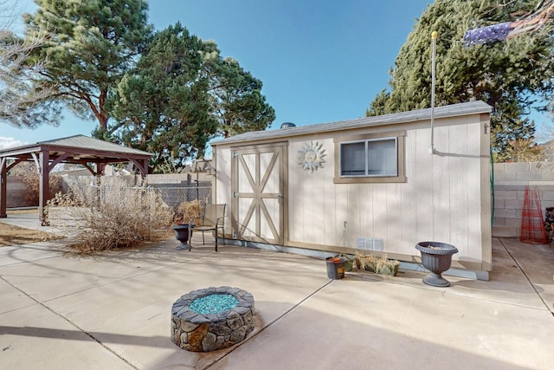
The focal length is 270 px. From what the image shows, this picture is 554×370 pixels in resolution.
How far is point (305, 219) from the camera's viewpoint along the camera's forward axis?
481 cm

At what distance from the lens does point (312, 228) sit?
473 centimetres

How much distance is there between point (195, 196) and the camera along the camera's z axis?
8203 mm

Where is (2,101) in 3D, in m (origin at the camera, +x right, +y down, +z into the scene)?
(-7.66, -2.32, 7.39)

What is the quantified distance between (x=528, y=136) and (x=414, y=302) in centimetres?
1203

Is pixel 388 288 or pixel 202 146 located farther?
pixel 202 146

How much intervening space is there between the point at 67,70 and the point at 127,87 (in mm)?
3043

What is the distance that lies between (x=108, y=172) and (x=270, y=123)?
34.7 feet

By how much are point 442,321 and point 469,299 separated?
30.4 inches

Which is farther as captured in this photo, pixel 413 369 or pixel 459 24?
pixel 459 24

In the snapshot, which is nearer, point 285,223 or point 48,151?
point 285,223

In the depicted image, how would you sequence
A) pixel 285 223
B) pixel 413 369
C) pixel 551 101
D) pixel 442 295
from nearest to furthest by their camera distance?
1. pixel 413 369
2. pixel 442 295
3. pixel 285 223
4. pixel 551 101

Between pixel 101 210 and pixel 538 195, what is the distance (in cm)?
925

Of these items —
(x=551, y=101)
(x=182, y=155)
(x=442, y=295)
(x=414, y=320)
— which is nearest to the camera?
(x=414, y=320)

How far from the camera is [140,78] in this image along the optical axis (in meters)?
12.6

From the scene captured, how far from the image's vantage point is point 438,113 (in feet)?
12.0

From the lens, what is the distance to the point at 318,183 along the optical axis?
15.4 ft

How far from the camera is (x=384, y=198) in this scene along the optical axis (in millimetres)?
4070

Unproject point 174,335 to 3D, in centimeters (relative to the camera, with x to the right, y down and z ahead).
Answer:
(-81, 119, 210)

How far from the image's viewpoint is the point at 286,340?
6.96 ft

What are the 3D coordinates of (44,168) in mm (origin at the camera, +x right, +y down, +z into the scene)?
(-6880, -487, 7852)

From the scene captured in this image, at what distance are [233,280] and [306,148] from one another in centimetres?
256

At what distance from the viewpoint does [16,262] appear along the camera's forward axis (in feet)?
14.5
